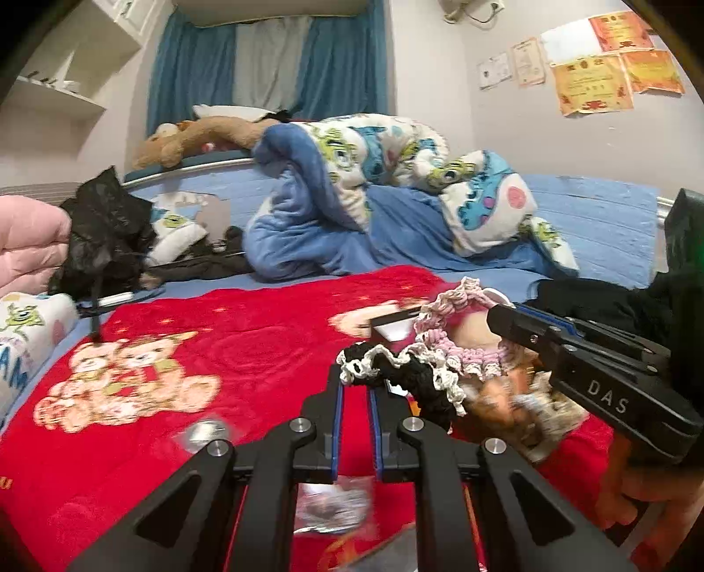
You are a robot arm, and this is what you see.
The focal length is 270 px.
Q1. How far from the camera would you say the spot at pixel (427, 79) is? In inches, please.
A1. 41

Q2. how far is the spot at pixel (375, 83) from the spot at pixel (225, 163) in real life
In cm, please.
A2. 99

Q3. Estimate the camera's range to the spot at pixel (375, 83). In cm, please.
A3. 121

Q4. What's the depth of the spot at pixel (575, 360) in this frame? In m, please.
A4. 0.08

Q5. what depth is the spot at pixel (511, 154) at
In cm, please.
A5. 98

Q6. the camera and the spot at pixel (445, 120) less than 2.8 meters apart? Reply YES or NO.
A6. YES

